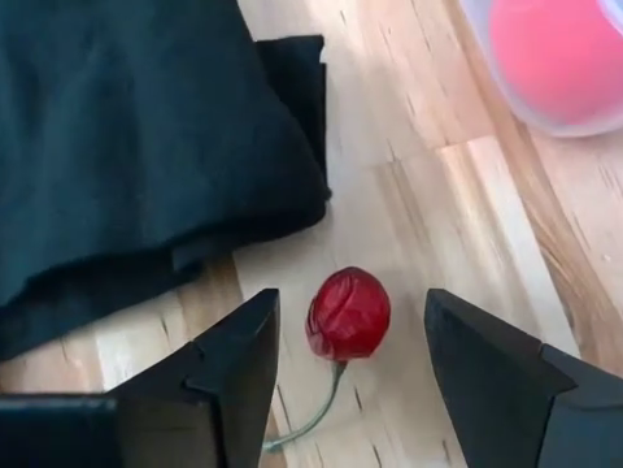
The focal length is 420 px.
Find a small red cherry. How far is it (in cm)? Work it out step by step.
Pixel: (347, 313)
Endpoints: (328, 359), (370, 274)
Span in the image = sqrt((370 - 328)^2 + (359 - 274)^2) = 95 px
True span ≈ 2.4 cm
Depth = focal length * true span / span in the image = 420 * 2.4 / 95 = 10.6 cm
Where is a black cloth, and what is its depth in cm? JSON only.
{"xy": [74, 143], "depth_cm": 11.1}
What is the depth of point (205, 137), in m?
0.10
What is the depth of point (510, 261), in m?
0.12
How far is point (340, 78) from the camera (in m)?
0.13
